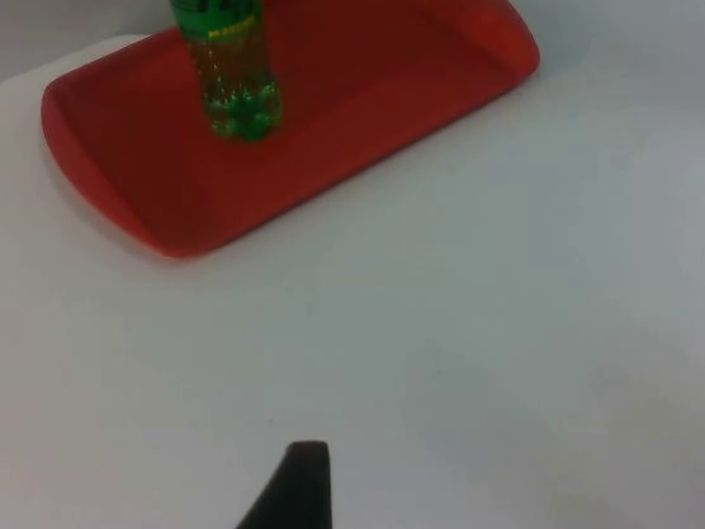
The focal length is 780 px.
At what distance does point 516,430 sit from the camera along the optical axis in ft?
1.42

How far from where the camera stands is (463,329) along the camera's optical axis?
18.95 inches

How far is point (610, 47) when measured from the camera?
0.65 meters

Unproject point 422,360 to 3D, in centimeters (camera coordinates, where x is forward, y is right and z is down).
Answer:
(46.9, 4.3, 5.8)

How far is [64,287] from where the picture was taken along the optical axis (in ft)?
1.75

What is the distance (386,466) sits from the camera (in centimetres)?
42.6

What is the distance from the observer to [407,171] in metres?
0.58

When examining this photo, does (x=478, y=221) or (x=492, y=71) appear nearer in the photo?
(x=478, y=221)

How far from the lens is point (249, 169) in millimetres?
590

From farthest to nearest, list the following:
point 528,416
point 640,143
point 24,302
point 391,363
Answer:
point 640,143 → point 24,302 → point 391,363 → point 528,416

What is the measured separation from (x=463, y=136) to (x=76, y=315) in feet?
1.02

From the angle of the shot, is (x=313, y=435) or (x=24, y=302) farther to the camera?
(x=24, y=302)

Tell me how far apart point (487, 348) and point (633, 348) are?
84 millimetres

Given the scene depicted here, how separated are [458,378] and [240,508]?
144mm

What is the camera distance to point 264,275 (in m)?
0.53

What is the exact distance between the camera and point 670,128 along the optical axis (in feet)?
1.91

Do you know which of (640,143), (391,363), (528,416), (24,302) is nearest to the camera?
(528,416)

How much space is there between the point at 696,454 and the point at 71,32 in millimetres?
607

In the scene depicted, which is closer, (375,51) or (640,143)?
(640,143)

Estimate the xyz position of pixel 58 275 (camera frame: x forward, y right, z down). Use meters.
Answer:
(0.542, -0.204, 0.008)

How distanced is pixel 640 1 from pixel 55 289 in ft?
1.78

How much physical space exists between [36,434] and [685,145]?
18.85 inches

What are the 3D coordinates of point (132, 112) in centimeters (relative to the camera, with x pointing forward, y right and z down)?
(64.9, -18.2, -12.6)
